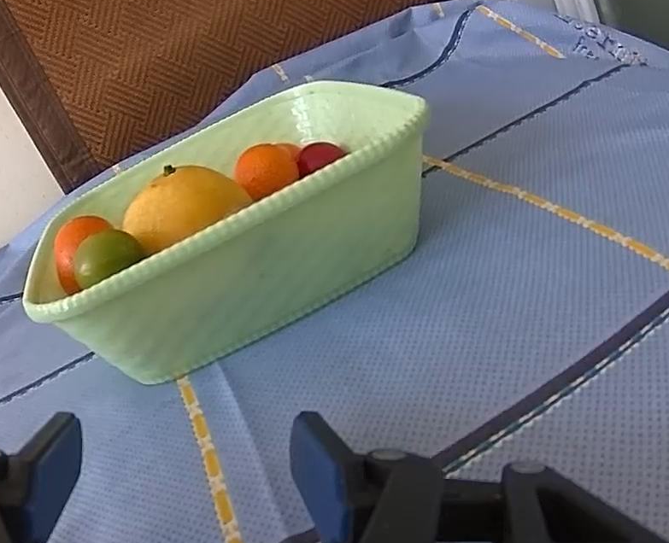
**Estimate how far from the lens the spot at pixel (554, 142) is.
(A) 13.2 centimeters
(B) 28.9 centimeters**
B

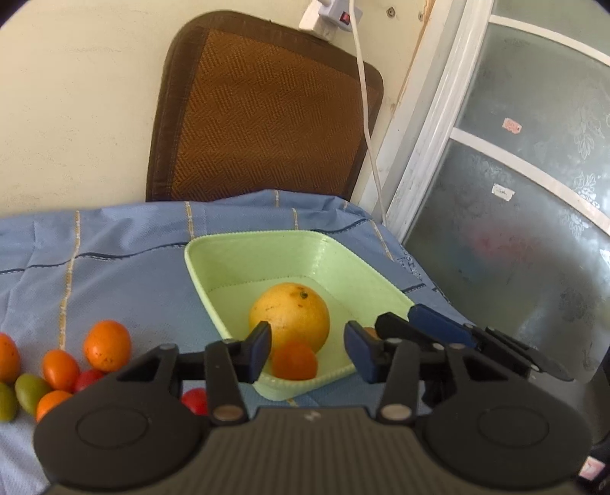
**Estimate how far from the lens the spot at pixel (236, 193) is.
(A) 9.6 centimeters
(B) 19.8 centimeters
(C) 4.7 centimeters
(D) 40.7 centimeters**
D

